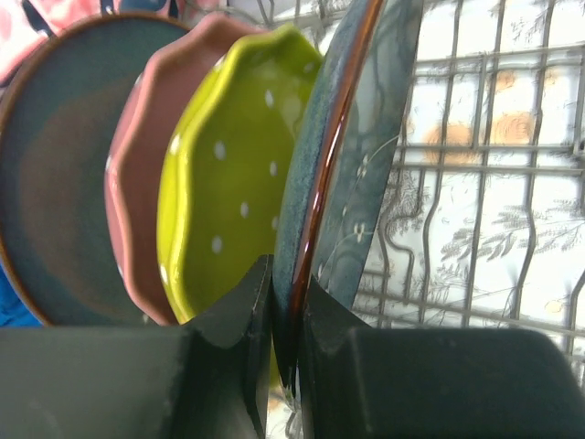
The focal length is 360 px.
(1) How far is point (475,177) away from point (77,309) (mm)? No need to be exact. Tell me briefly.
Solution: ~270 mm
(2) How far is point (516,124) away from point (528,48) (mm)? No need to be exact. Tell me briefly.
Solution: ~56 mm
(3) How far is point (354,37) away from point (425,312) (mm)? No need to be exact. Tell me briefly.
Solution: ~226 mm
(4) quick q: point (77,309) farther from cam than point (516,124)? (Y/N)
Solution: N.
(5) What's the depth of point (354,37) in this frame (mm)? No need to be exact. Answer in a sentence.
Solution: The camera is 82 mm from point (354,37).
